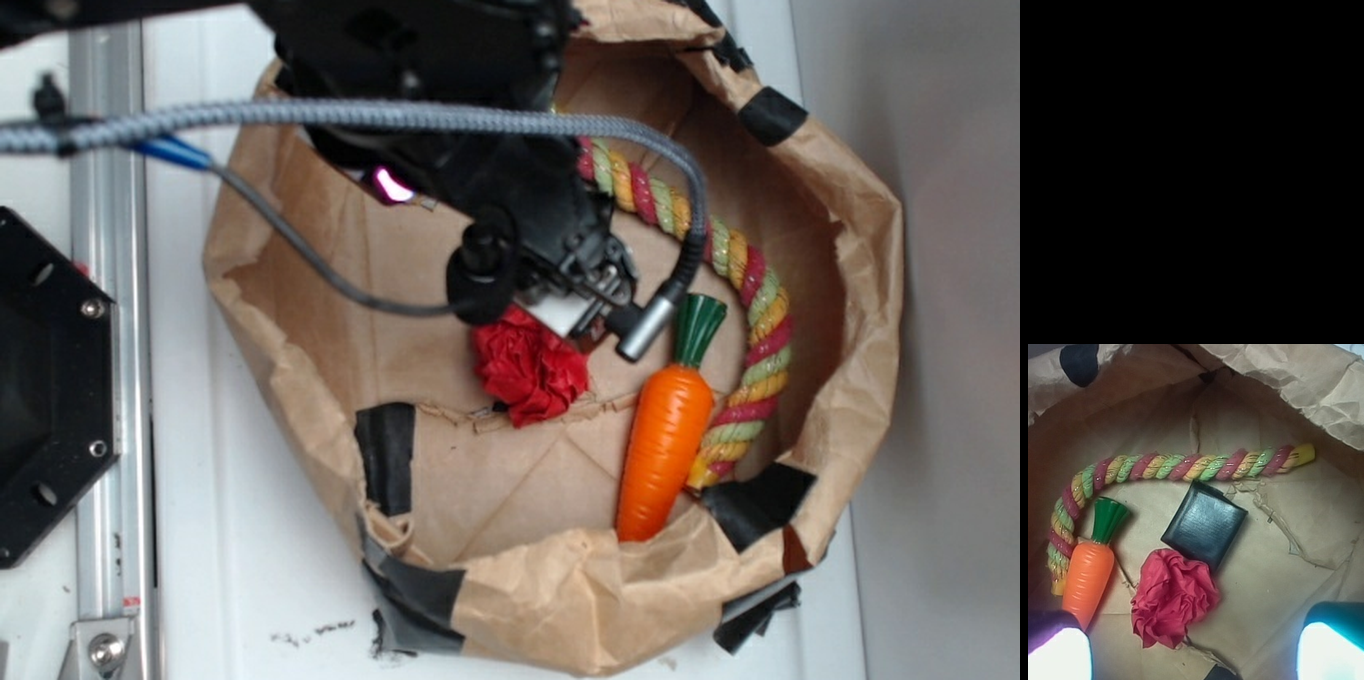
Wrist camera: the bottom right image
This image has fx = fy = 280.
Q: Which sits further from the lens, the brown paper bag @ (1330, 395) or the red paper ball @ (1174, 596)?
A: That would be the red paper ball.
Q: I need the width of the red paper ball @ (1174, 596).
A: The red paper ball @ (1174, 596): about 4.5 cm.
